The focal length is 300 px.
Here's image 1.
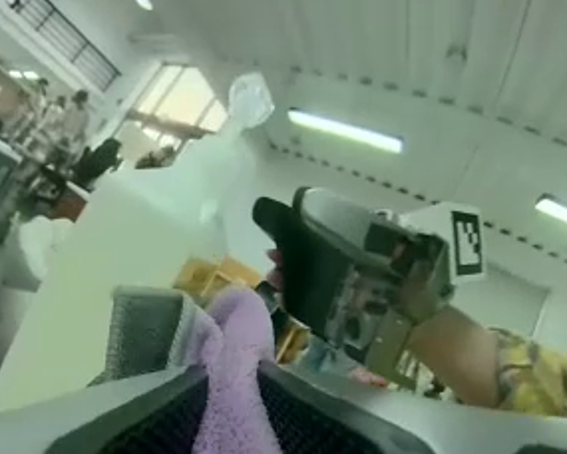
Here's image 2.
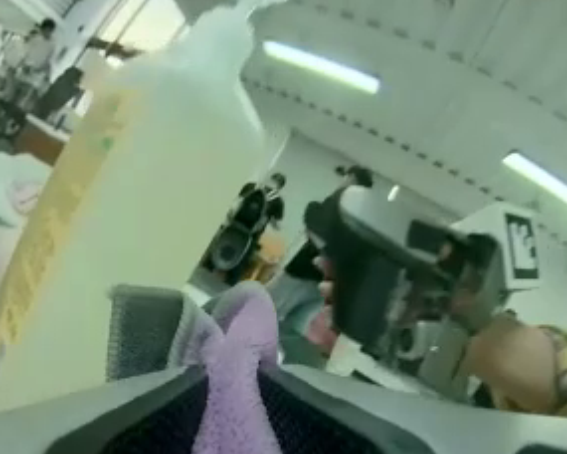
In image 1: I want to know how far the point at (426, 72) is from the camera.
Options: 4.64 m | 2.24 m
2.24 m
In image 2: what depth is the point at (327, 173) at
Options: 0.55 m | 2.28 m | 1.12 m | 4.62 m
4.62 m
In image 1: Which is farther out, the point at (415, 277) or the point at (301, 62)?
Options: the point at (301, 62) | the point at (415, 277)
the point at (301, 62)
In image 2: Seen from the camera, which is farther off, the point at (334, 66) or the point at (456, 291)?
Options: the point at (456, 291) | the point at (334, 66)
the point at (334, 66)
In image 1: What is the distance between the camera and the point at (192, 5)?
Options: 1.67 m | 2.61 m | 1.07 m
2.61 m
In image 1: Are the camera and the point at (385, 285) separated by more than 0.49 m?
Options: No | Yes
No
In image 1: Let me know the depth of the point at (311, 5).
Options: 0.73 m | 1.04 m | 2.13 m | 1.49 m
2.13 m
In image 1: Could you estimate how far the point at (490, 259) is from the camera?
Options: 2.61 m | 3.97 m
3.97 m
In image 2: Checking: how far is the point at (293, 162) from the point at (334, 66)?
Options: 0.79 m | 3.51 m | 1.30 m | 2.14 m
2.14 m
